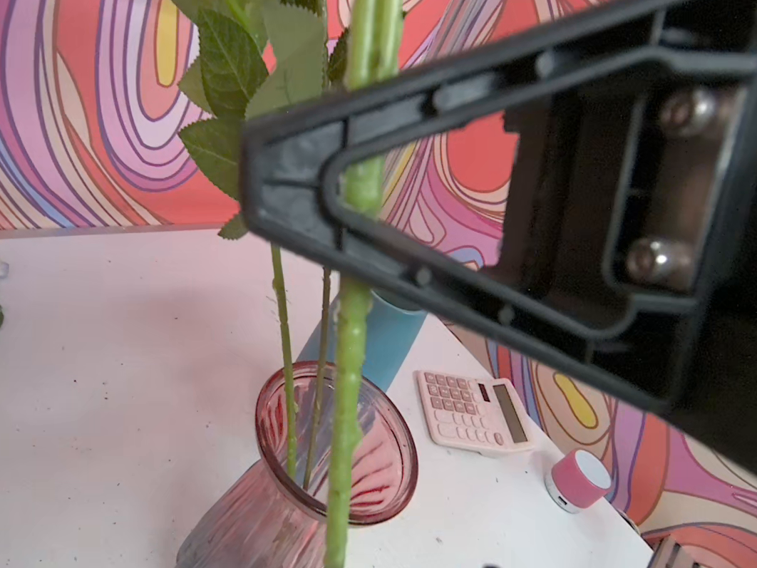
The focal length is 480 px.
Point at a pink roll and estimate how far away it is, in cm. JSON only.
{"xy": [578, 483], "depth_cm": 61.4}
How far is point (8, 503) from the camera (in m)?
0.366
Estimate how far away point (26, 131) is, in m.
0.534
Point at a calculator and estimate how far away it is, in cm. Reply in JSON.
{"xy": [468, 405], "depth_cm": 66.6}
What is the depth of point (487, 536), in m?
0.544
